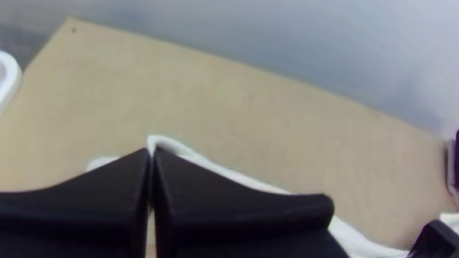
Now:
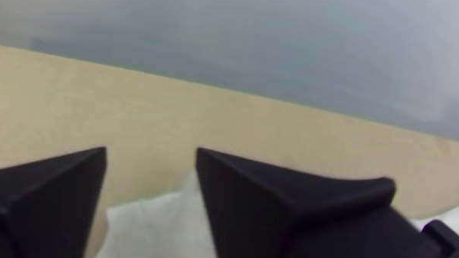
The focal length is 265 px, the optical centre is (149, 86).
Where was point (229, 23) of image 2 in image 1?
[221, 19]
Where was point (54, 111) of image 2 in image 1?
[123, 59]
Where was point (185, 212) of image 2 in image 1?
[196, 109]
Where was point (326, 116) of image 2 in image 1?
[276, 77]
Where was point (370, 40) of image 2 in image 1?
[319, 38]
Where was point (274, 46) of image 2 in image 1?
[250, 36]
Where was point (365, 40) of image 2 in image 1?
[315, 37]
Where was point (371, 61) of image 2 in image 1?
[320, 52]
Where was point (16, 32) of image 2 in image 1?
[64, 11]
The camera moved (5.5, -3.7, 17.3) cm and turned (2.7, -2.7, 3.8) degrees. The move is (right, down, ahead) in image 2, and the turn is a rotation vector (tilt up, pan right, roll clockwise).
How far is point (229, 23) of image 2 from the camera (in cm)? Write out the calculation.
Match in image 1: (221, 19)
Lens distortion: small
Corrected for the turn = (221, 19) rotated by (-2.7, 2.7, -3.8) degrees = (229, 26)
Disparity in y = 26 - 23 = 3 px, too small to triangulate
Depth ≈ 32.2 cm
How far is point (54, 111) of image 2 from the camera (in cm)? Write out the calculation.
Match in image 1: (123, 59)
Lens distortion: too large to triangulate
Depth ≈ 20.0 cm
